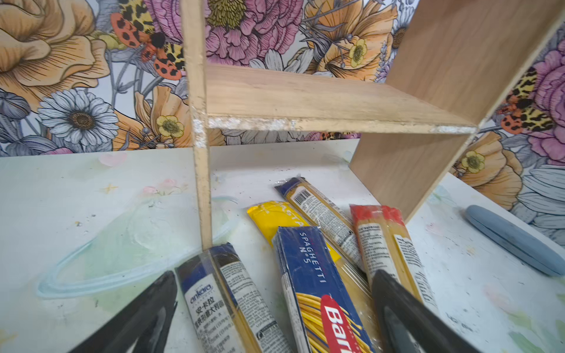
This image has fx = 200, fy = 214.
The gripper needs to line up with the slim dark-ended bag located at <220, 293>; what side-to-side move does that take?
Answer: Left 0.064 metres.
For this image, determine the depth of the dark blue Barilla box located at <312, 275>.
Answer: 0.234 metres.
As the gripper's camera sees it, which way, up or down, to aim at the slim dark-ended bag located at <220, 293>?
Answer: Down.
You're trying to reach the dark blue Barilla box located at <312, 275>. Move left or right?
Answer: Right.
